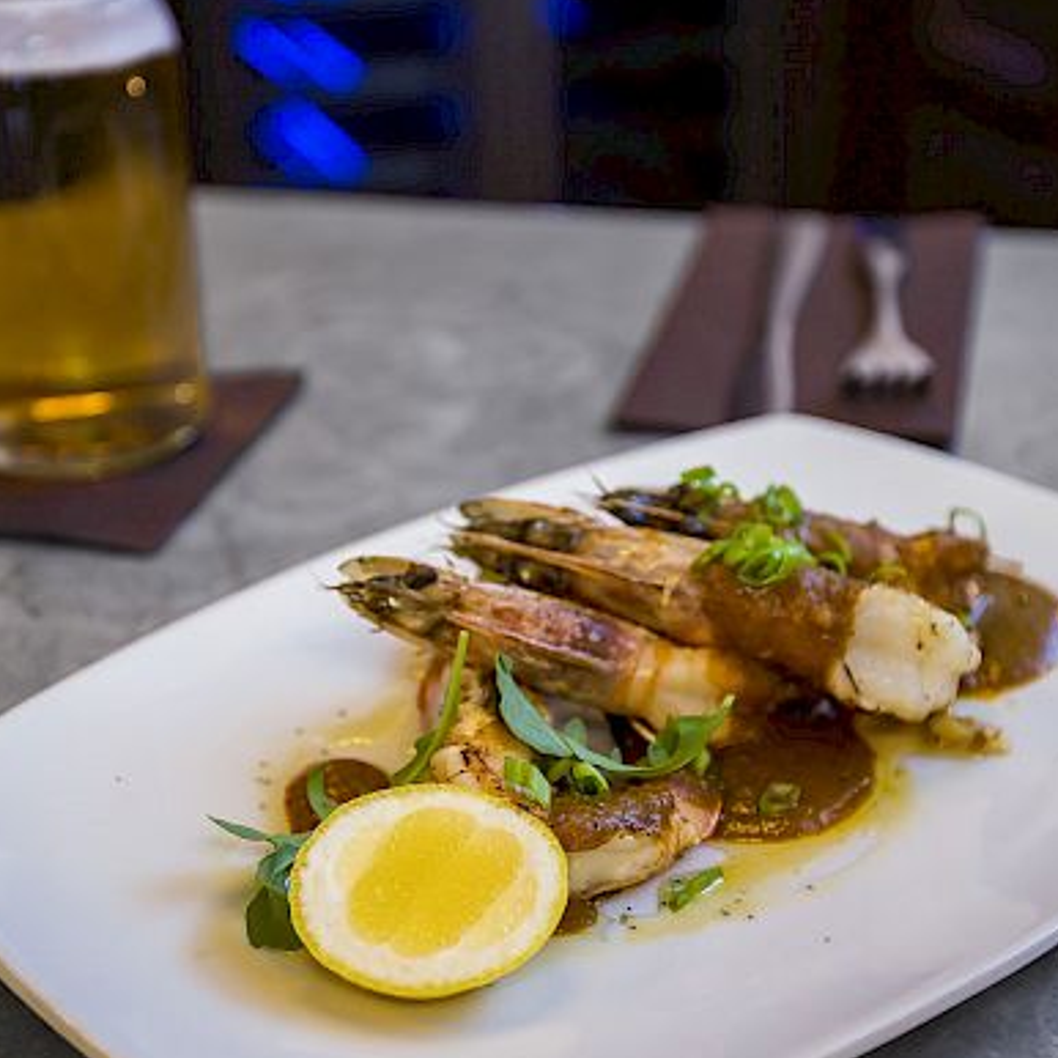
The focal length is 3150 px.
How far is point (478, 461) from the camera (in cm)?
89.0
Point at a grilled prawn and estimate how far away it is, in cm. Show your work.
Position in the image: (727, 609)
Edge pixels: (464, 516), (963, 675)
Apparent size = √((963 - 464)² + (675 - 516)²) = 524 px
Real size ≈ 11.8 cm
Distance = focal length × real size / apparent size = 3150 × 11.8 / 524 = 70.9 cm
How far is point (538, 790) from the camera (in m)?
0.656
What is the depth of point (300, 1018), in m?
0.618
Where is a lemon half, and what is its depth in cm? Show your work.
Position in the image: (428, 889)
Edge pixels: (291, 900), (566, 878)
Apparent size = √((566 - 291)² + (900 - 878)²) = 276 px
Real size ≈ 5.5 cm
Distance = focal length × real size / apparent size = 3150 × 5.5 / 276 = 62.8 cm
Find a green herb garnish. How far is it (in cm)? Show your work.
Position in the image: (596, 763)
Edge pixels: (502, 722), (708, 757)
Apparent size = √((708 - 502)² + (757 - 722)²) = 209 px
Real size ≈ 4.5 cm
Distance = focal length × real size / apparent size = 3150 × 4.5 / 209 = 67.8 cm
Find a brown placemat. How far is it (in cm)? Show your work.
Position in the image: (829, 327)
Edge pixels: (642, 354), (971, 302)
Apparent size = √((971 - 642)² + (354 - 302)²) = 333 px
Real size ≈ 10.0 cm
Distance = focal length × real size / apparent size = 3150 × 10.0 / 333 = 94.6 cm
